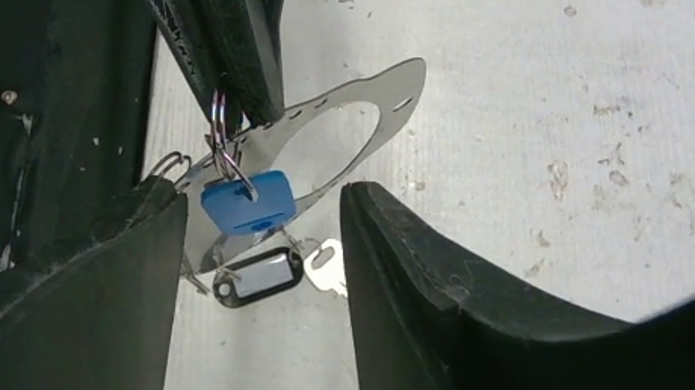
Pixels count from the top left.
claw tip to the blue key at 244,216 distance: 1.0 centimetres
